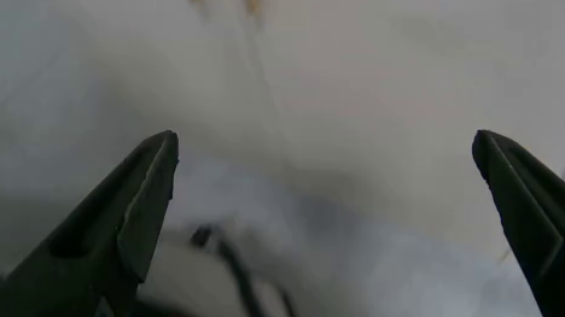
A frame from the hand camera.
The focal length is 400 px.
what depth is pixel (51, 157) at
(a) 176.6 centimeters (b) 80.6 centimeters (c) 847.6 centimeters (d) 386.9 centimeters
b
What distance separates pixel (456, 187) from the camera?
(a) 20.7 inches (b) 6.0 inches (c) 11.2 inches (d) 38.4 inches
a
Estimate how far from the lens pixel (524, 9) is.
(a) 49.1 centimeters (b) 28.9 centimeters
b
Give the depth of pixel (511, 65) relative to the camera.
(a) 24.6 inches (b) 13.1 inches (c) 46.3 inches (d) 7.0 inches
b
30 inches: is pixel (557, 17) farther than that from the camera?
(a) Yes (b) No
b
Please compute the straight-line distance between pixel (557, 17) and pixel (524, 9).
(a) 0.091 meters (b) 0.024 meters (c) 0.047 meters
b
